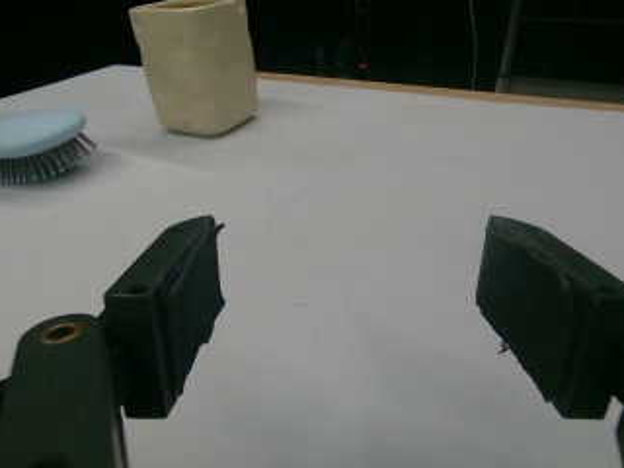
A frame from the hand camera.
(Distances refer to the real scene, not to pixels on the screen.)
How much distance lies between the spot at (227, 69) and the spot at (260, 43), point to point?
~1.612 m.
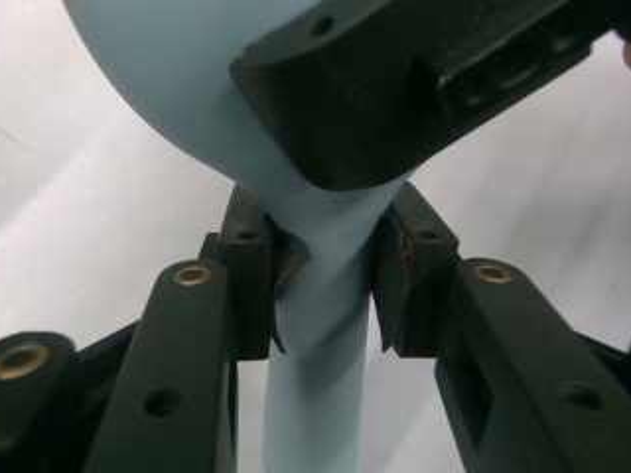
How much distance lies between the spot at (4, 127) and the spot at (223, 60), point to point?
~0.187 m.
